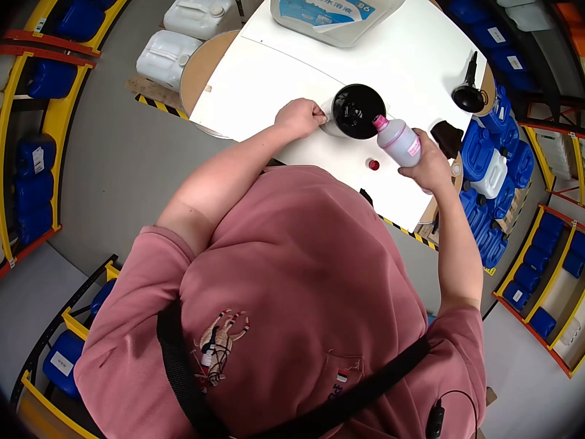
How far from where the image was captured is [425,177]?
388 millimetres

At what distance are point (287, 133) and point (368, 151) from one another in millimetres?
398

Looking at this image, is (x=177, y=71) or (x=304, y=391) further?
(x=177, y=71)

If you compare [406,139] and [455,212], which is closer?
[455,212]

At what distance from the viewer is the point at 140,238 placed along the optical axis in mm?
211

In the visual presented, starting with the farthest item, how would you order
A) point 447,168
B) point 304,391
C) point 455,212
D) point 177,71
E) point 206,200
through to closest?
point 177,71
point 447,168
point 455,212
point 206,200
point 304,391

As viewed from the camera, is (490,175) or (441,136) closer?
(441,136)

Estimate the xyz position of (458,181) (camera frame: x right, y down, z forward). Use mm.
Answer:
(704, -158, 756)

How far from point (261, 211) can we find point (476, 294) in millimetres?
398

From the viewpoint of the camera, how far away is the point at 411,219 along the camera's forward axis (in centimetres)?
78.5

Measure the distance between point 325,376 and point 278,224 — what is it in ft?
0.56

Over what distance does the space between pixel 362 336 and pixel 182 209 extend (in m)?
0.24

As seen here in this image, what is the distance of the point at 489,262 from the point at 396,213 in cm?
130.4

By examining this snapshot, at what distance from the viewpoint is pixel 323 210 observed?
10.38 inches

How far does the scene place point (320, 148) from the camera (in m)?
0.67

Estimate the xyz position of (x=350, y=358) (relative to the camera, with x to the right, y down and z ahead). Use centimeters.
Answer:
(4.5, 11.0, 14.9)

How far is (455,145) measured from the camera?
0.67 m

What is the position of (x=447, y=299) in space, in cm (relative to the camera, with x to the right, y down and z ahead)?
(28.3, 15.0, 32.3)

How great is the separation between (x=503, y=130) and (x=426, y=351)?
1467mm

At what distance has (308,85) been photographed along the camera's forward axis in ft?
2.10

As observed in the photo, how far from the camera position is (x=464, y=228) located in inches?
12.66

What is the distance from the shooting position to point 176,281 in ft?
0.61

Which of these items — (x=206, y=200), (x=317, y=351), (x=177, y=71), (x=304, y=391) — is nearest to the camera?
(x=304, y=391)
